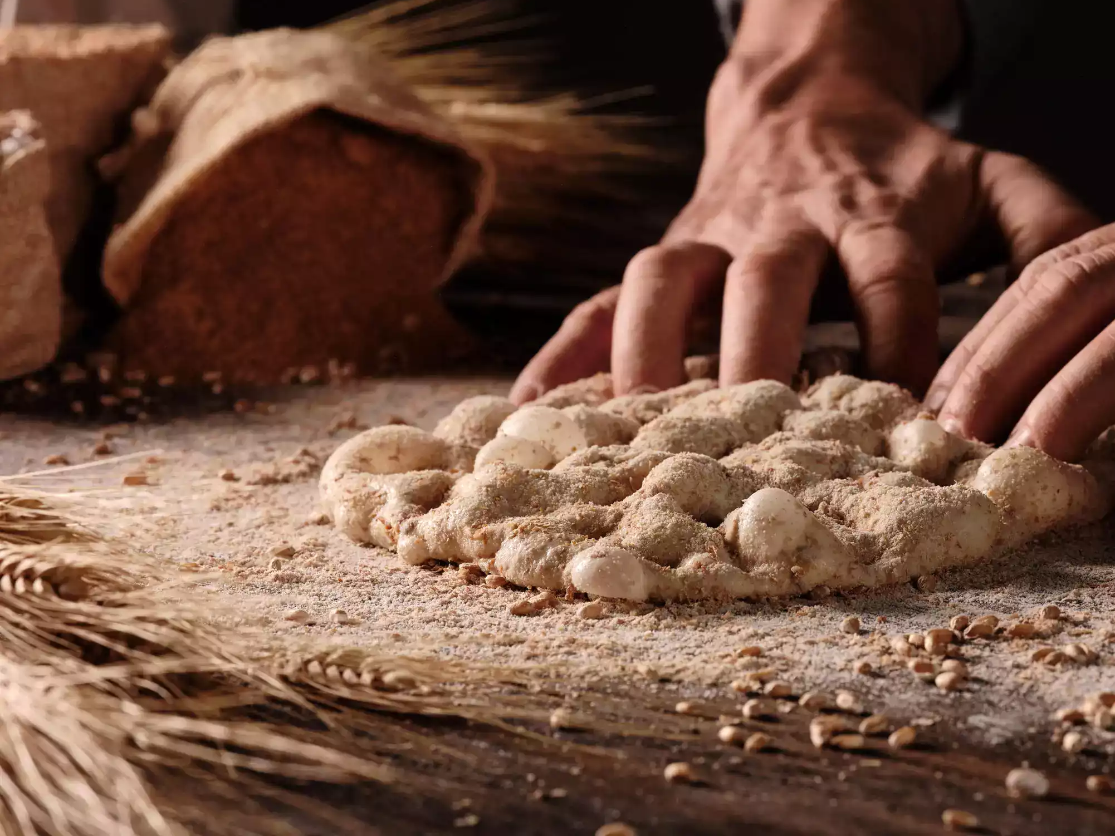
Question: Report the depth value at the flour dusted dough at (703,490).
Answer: About 81.0 cm.

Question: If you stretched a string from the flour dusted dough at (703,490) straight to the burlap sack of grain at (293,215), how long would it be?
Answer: About 32.7 cm.

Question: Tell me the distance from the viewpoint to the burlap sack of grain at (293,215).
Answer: About 107.2 cm.

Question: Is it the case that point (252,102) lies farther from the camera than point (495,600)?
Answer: Yes.

